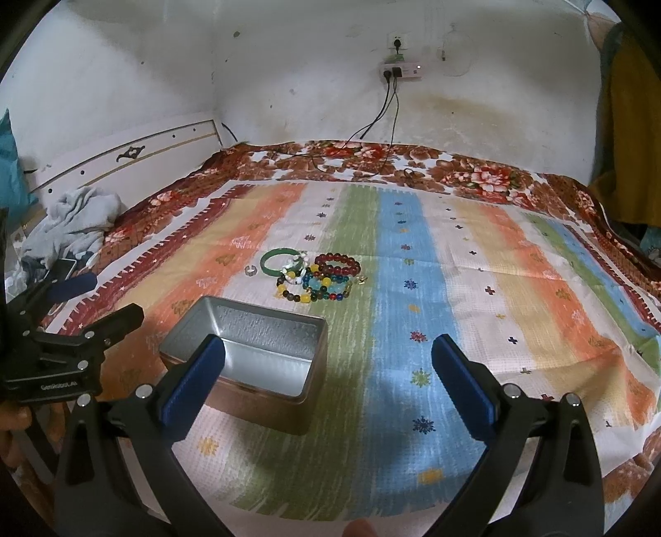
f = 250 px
**Question:** If I'm looking through this camera, how far away is the spot at pixel (300, 173)?
A: 28.6cm B: 89.7cm C: 41.8cm D: 61.3cm
**Answer:** B

**Question:** Give the 3D distance separating the spot at pixel (158, 108) and the spot at pixel (354, 174).
A: 95.2cm B: 134.7cm C: 67.3cm D: 190.5cm
**Answer:** A

**Question:** Is the spot at pixel (158, 108) nearer to the point the photo was taken from than the spot at pixel (293, 119)?
A: No B: Yes
**Answer:** B

**Question:** Is the distance from the camera to the spot at pixel (354, 174) greater than the distance to the spot at pixel (284, 390)?
A: Yes B: No
**Answer:** A

**Question:** From the camera, how far is the spot at pixel (171, 96)?
A: 82.8cm B: 28.2cm C: 48.3cm
**Answer:** A

**Question:** Camera distance of the spot at pixel (373, 162)?
A: 47.6cm B: 97.6cm
**Answer:** B

**Question:** How far is the spot at pixel (300, 173) located from the spot at pixel (171, 96)?
A: 138.7cm B: 47.1cm C: 80.8cm D: 27.4cm
**Answer:** C

